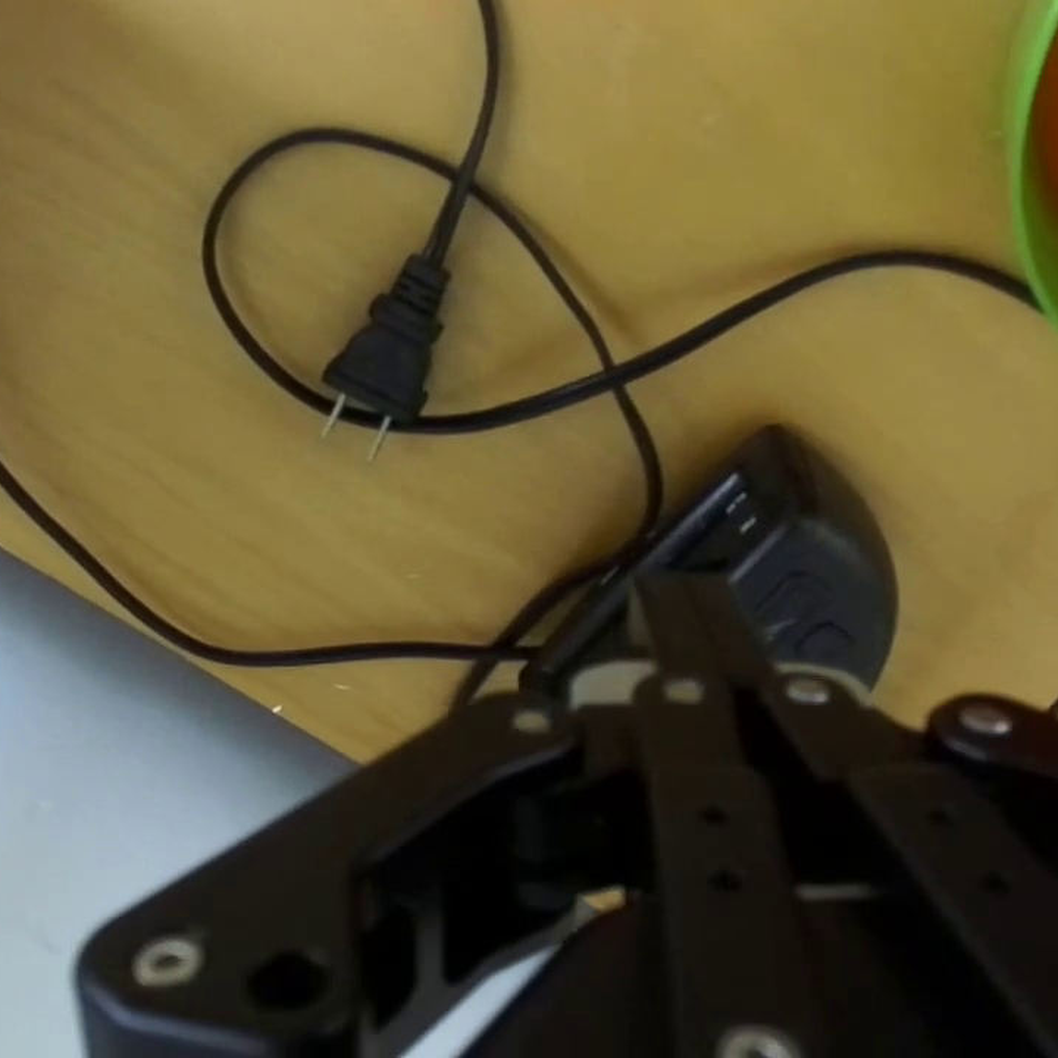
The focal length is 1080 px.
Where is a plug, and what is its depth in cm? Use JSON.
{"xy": [376, 372], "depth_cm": 25.8}
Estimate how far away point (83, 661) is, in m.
0.34
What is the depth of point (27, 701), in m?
0.32
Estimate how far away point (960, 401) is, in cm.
26.3
